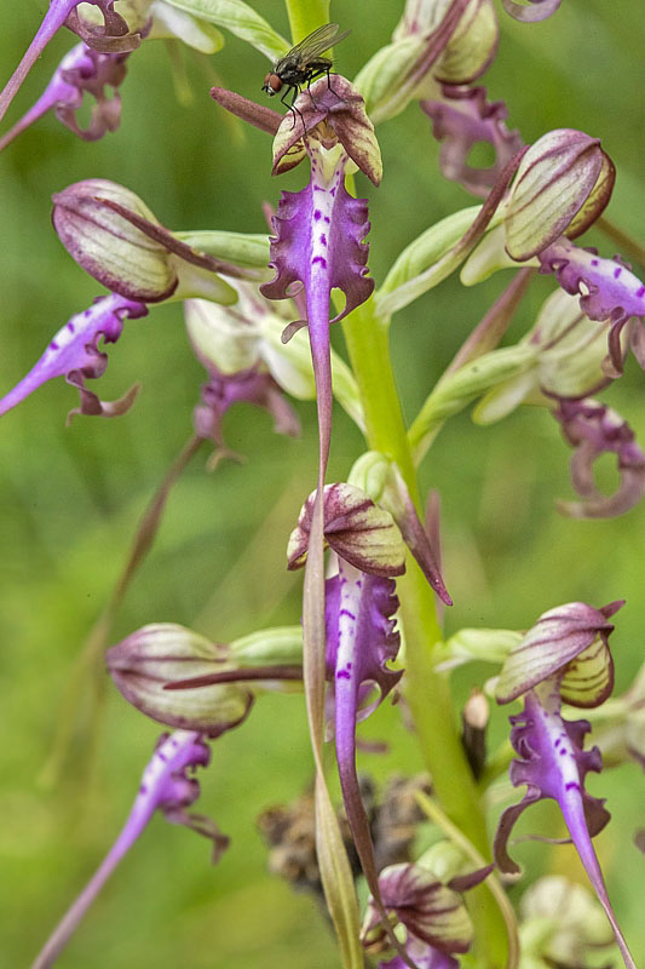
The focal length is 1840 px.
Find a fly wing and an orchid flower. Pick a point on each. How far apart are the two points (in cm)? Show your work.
Fly wing: pixel (316, 44), depth ≈ 13.8 cm
Orchid flower: pixel (356, 630), depth ≈ 13.5 cm
Offset across the image ≈ 4.4 cm
Depth offset = 13.8 − 13.5 = 0.3 cm
Distance = √(offset across the image² + depth offset²) = √(4.4² + 0.3²) = 4.4 cm
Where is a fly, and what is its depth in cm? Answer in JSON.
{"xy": [304, 64], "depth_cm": 13.9}
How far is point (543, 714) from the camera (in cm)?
14.8
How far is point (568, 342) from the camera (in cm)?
16.3
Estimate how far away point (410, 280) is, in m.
0.149
